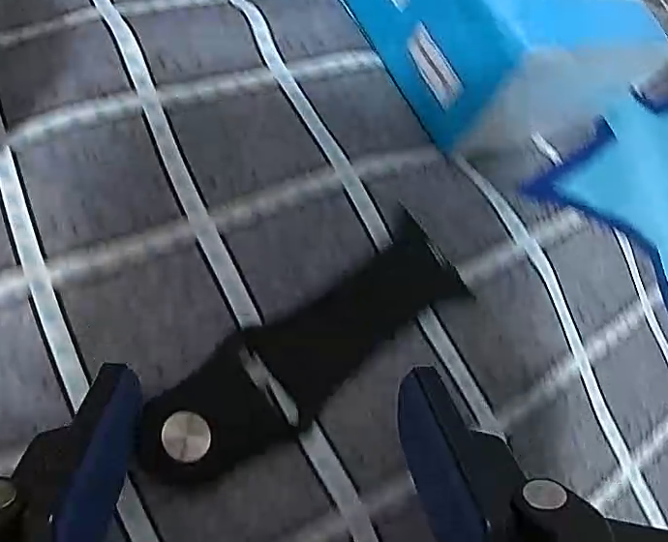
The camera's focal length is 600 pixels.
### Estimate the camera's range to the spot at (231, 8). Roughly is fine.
177 millimeters

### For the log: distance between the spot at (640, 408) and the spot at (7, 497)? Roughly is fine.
176 millimeters

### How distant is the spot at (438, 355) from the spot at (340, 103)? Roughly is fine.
80 millimeters

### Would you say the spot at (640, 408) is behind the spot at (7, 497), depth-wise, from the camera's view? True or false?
true

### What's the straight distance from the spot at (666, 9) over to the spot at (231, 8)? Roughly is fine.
292 millimeters

